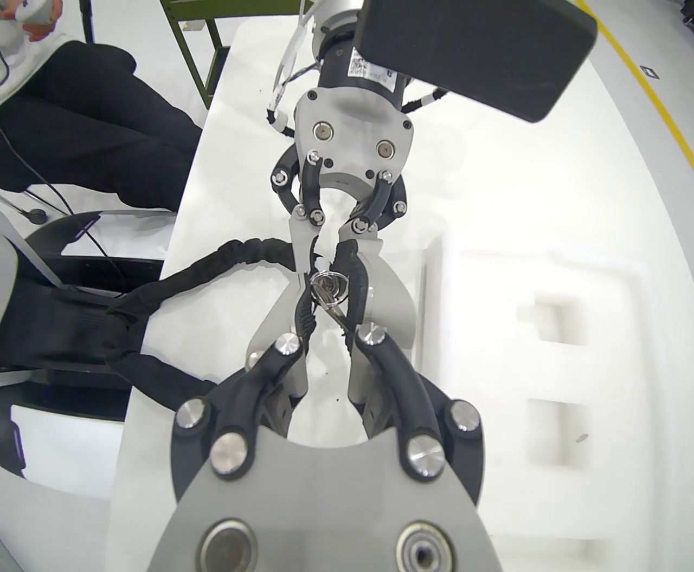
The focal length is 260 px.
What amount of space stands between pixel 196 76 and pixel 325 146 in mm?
1101

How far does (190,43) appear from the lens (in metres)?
1.235

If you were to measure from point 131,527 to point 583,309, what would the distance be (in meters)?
0.439

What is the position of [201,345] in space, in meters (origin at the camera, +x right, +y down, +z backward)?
(-0.133, 0.069, -0.247)

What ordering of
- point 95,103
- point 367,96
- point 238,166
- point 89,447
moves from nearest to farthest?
point 367,96
point 238,166
point 89,447
point 95,103

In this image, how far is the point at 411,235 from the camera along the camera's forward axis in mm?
280

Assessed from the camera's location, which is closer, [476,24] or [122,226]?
[476,24]

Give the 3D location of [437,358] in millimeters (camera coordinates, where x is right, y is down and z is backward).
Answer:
(78, 66, -200)

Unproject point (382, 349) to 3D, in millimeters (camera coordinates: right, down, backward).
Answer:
(14, 24, -83)

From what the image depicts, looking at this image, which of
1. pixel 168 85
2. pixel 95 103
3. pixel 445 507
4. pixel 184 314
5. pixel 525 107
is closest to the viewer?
pixel 445 507

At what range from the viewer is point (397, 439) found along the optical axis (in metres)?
0.060

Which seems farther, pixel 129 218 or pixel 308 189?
pixel 129 218

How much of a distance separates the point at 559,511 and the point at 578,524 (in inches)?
0.71

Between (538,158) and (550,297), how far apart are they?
0.655 ft

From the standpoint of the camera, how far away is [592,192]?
291 mm

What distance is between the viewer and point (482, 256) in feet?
0.754

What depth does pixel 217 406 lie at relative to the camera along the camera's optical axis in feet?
0.237

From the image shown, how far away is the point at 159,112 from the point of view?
0.511 meters

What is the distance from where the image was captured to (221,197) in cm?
30.4

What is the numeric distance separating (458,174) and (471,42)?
0.889 ft

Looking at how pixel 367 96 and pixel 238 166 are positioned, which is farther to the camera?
pixel 238 166

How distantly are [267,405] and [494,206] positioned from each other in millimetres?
318

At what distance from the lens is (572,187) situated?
0.294m
